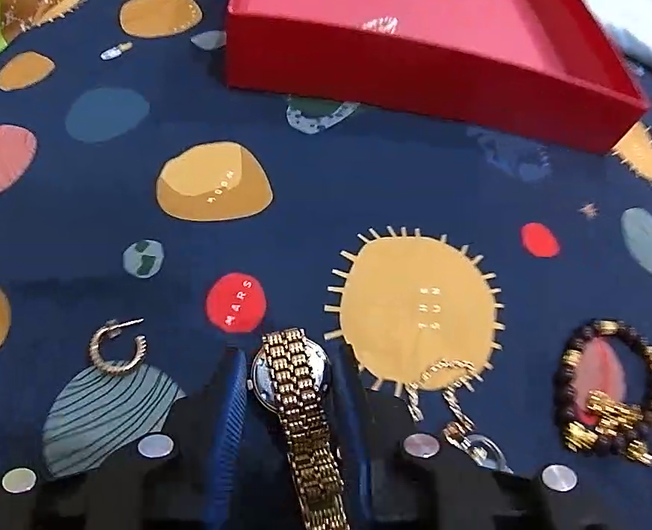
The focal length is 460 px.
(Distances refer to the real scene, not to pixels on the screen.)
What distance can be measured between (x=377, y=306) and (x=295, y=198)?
0.05 m

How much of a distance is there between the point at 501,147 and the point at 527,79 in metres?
0.04

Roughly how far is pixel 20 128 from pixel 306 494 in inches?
7.76

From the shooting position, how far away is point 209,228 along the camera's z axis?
16.4 cm

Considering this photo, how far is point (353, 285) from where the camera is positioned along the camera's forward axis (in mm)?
162

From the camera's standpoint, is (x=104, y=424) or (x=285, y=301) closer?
(x=104, y=424)

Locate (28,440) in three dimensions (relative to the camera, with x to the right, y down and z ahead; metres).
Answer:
(-0.087, 0.054, 0.109)

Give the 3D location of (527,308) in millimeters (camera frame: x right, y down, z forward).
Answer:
(81, 18, 173)

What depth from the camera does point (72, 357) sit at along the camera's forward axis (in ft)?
0.41

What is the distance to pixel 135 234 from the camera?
0.16m

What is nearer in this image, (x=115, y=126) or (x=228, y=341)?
(x=228, y=341)

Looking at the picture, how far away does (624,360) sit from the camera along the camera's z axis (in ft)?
0.55

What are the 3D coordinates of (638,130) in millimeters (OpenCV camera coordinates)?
(245, -99, 285)

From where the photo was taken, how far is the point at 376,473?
7.7cm

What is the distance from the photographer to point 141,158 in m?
0.18

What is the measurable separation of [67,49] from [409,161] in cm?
20.5

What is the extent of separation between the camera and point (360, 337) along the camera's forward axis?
15.2 centimetres

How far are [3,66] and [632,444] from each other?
37.0 centimetres

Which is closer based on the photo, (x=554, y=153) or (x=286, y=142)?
(x=286, y=142)

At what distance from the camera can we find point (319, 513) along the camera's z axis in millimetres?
111

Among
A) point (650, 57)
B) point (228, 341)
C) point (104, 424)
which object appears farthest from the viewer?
point (650, 57)

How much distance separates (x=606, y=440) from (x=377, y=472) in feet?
0.40

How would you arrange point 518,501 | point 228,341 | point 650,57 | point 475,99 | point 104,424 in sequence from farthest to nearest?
point 650,57, point 475,99, point 228,341, point 104,424, point 518,501
